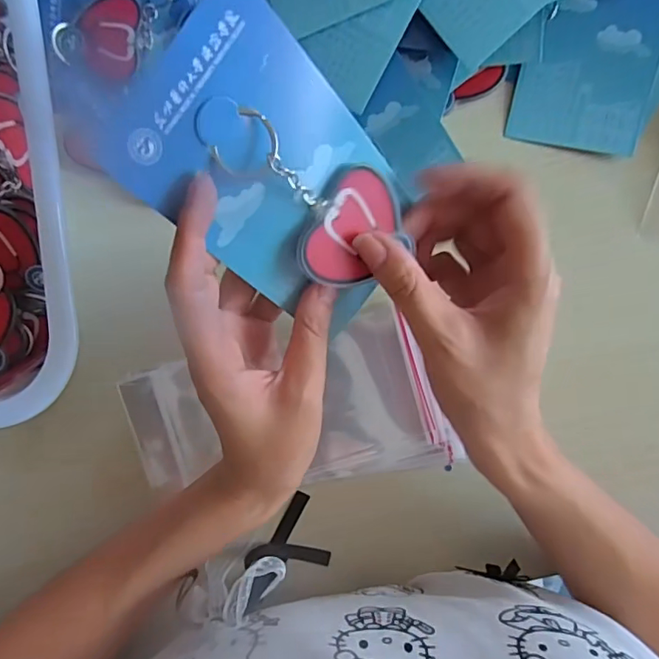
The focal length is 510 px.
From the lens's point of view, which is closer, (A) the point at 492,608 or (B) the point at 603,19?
(A) the point at 492,608

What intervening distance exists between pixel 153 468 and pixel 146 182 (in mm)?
194

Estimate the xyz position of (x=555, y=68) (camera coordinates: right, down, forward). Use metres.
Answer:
(0.138, -0.159, 0.358)

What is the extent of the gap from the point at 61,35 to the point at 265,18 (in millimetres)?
213

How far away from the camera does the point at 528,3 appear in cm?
33.5

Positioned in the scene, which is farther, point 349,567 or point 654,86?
point 654,86

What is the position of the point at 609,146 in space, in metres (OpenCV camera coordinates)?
(0.175, -0.112, 0.359)

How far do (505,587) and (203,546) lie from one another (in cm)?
16.4

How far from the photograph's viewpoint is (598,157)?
1.188 feet

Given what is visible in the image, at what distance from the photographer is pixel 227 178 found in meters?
0.21

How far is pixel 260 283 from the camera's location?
0.23m

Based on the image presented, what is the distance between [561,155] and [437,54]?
0.334ft

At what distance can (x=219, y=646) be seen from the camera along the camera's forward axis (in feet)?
0.73

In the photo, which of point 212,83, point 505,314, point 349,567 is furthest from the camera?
point 349,567

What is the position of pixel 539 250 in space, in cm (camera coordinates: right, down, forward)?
(8.8, -3.1, 23.3)

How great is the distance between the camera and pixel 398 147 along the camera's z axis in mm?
341

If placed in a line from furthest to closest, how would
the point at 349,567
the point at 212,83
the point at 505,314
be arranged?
1. the point at 349,567
2. the point at 505,314
3. the point at 212,83

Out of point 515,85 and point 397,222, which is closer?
point 397,222

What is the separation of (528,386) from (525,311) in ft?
0.11

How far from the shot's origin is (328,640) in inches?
8.71

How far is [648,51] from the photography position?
1.172 feet

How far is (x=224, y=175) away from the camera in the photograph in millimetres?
206

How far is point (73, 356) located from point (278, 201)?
13.5cm
